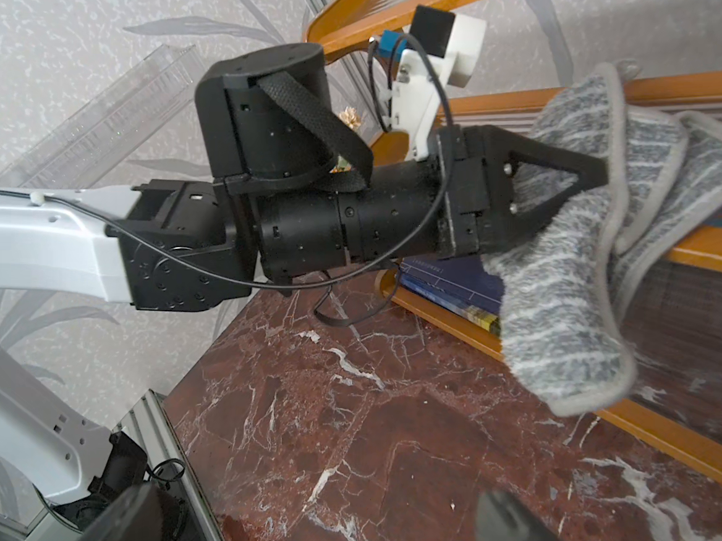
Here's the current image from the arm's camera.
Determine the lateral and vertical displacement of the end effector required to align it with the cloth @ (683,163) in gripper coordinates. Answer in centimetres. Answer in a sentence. It's 20.1 centimetres right and 3.4 centimetres up in the gripper's frame.
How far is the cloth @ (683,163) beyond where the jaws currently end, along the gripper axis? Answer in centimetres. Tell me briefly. Close to 16.7 centimetres.
